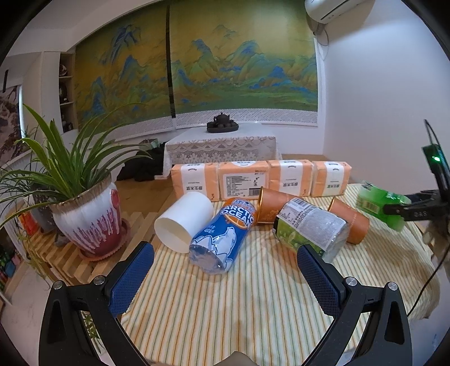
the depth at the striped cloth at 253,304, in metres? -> 0.18 m.
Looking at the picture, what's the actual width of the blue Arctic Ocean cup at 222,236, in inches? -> 2 in.
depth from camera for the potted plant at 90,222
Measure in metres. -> 0.22 m.
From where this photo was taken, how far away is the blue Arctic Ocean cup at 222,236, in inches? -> 8 in.
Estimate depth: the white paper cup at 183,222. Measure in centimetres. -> 24 cm.
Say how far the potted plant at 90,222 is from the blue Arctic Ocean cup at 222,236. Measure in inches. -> 9 in.
